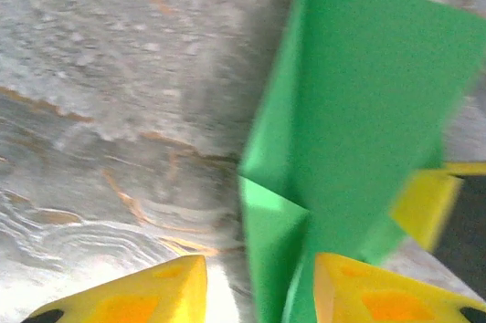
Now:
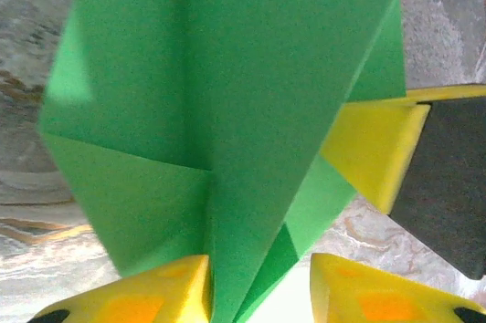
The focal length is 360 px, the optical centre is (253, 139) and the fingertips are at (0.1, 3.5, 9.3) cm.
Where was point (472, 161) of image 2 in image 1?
out of view
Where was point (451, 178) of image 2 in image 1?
[477, 230]
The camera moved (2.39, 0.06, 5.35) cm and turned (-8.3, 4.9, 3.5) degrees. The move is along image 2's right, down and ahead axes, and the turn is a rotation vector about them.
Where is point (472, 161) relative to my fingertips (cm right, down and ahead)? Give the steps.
Same point in image 1: out of view, so can't triangulate
Estimated depth ≈ 10.1 cm
Right of the camera = (x − centre x) × depth / focal length = (472 − 253) × 10.1 / 360 = 6.1 cm
Down from the camera = (y − centre y) × depth / focal length = (161 − 139) × 10.1 / 360 = 0.6 cm
From the fingertips = (right, down, depth) − fingertips = (6.1, 0.6, 10.1) − (0.1, 3.5, 9.3) = (6.0, -2.9, 0.8) cm
Between the fingers? no
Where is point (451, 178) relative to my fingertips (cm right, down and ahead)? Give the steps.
Same point in image 1: (477, 230)
Lens distortion: too large to triangulate
Estimated depth ≈ 10.3 cm
Right of the camera = (x − centre x) × depth / focal length = (451 − 253) × 10.3 / 360 = 5.7 cm
Down from the camera = (y − centre y) × depth / focal length = (178 − 139) × 10.3 / 360 = 1.1 cm
From the fingertips = (right, down, depth) − fingertips = (5.7, 1.1, 10.3) − (0.1, 3.5, 9.3) = (5.6, -2.4, 1.0) cm
Between the fingers? no
